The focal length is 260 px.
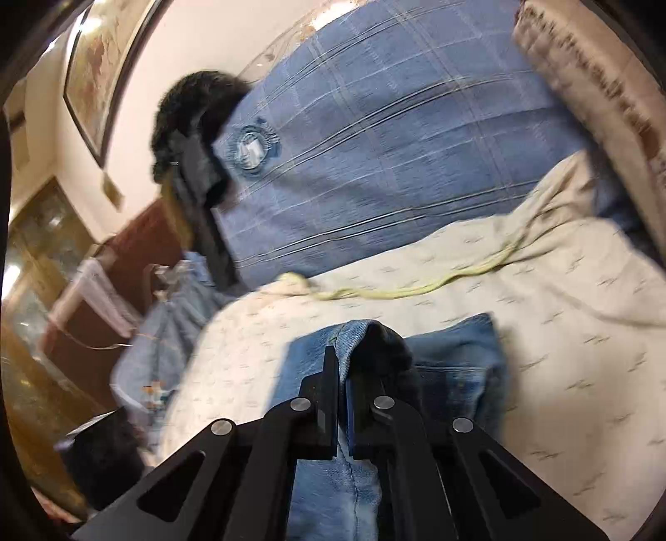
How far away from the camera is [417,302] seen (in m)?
0.28

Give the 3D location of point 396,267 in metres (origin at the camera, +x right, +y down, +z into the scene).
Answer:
(0.082, -0.021, 0.343)

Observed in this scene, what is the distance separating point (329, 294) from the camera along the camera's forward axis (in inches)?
15.30

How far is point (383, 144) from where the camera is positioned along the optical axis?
303mm

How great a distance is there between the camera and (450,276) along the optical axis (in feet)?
0.88

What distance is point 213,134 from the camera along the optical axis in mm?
461

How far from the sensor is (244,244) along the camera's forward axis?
54.9 cm

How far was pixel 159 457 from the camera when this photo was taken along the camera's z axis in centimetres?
33.2

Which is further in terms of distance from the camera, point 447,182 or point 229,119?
point 229,119

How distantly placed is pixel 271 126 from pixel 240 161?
0.11 m

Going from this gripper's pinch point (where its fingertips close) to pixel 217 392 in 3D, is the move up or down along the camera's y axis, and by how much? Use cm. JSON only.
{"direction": "down", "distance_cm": 15.6}

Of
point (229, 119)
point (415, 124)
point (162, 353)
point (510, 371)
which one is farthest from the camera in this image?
point (162, 353)

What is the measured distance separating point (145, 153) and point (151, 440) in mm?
1183

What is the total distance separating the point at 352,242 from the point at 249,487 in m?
0.38

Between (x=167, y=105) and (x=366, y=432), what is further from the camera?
(x=167, y=105)

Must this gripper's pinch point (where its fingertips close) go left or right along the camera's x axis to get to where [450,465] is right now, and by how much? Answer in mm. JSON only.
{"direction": "right", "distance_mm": 32}

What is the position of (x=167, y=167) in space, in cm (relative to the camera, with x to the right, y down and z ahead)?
(-48.6, -33.1, 55.9)

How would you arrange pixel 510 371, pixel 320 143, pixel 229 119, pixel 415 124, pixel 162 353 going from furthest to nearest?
1. pixel 162 353
2. pixel 229 119
3. pixel 320 143
4. pixel 415 124
5. pixel 510 371

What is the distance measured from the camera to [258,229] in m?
0.51

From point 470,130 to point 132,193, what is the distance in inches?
63.40

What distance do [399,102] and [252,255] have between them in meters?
0.43

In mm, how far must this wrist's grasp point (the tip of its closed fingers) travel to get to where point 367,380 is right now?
37

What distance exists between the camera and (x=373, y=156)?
31.9cm

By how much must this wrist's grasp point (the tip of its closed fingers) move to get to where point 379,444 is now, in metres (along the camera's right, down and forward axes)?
(0.011, 0.010, -0.067)

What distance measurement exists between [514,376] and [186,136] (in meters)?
0.82

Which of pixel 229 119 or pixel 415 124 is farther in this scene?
pixel 229 119

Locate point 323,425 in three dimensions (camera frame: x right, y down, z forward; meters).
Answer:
(-0.004, 0.045, 0.071)
